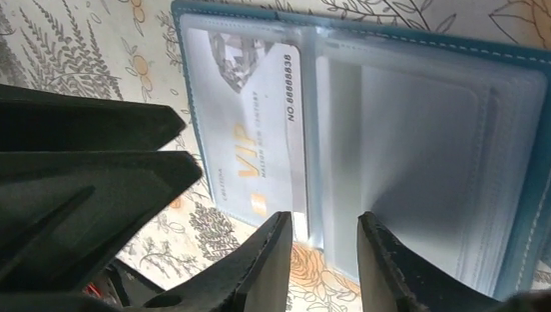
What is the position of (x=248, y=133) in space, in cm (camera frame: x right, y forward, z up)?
(-1.0, 17.8, 0.9)

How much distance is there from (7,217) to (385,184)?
118mm

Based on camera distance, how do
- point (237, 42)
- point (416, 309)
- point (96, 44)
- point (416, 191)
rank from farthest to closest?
point (96, 44), point (237, 42), point (416, 191), point (416, 309)

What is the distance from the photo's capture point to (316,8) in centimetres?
14.5

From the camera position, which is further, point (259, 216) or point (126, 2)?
point (126, 2)

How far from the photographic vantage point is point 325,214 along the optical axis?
0.542ft

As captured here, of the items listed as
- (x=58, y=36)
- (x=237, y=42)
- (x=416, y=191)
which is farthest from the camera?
(x=58, y=36)

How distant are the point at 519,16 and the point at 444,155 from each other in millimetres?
41

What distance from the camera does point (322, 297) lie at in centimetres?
21.4

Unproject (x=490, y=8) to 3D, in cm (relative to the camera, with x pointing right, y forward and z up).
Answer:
(5.6, 10.6, 3.8)

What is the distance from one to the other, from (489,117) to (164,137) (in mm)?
130

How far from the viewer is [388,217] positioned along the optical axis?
14.1 centimetres

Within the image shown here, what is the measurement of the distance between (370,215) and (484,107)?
0.05 m

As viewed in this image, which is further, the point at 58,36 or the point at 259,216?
the point at 58,36

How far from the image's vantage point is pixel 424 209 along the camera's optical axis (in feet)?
0.42

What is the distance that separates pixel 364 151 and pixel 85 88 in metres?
0.23

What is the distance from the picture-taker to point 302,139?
0.518 ft

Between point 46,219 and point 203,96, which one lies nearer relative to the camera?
point 46,219

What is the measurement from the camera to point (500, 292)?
127 mm

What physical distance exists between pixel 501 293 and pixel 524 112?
0.201ft

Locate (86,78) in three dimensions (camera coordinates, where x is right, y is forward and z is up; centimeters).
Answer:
(-12.1, 29.7, 5.0)

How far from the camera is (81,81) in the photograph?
11.97 inches

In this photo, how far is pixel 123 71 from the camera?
258 millimetres
